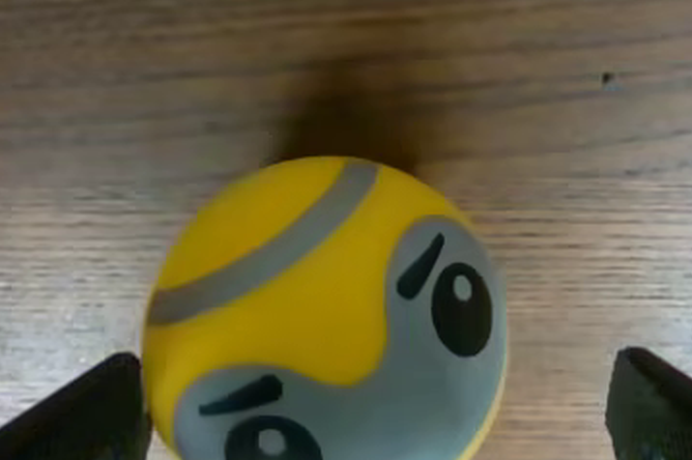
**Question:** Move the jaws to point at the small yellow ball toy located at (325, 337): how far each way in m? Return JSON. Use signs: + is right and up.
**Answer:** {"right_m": -0.007, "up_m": 0.013}

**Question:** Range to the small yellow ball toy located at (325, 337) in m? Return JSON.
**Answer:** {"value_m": 0.086}

